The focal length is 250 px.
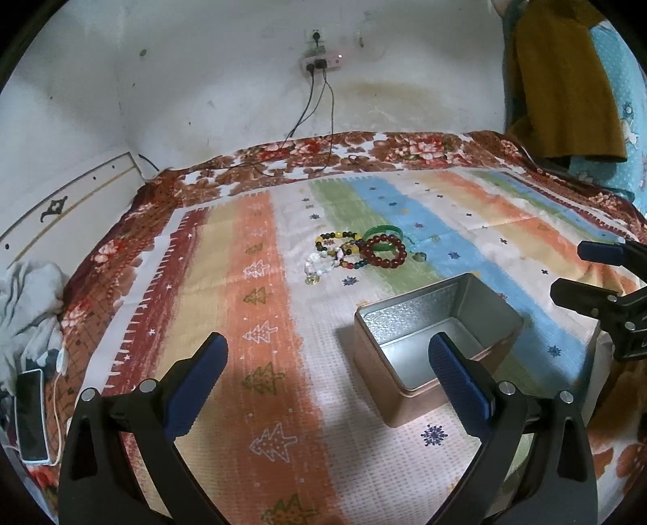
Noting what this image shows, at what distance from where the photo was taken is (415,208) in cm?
53.8

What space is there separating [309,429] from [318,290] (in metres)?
0.20

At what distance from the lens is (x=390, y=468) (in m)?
0.14

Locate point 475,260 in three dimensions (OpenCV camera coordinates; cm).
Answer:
(25.1, -1.1, 36.8)

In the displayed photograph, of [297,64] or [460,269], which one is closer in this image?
[460,269]

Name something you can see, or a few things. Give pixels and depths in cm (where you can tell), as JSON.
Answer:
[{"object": "phone", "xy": [30, 416]}, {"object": "striped blanket", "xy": [259, 307], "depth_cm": 31.9}]

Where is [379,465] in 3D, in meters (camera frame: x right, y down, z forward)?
(0.042, 0.159, 0.148)

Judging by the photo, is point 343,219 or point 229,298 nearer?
point 229,298

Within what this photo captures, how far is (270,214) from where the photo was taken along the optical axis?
560 mm

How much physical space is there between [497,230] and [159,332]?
0.65 meters

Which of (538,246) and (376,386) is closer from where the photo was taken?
(376,386)

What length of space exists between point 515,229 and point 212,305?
2.045 ft

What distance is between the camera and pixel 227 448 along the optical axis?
0.531 ft

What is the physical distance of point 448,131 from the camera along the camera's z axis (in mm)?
1099

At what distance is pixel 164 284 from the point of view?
14.77 inches

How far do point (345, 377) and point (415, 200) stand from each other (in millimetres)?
485

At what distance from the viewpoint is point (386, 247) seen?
414 millimetres

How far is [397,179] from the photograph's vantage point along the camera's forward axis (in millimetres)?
717
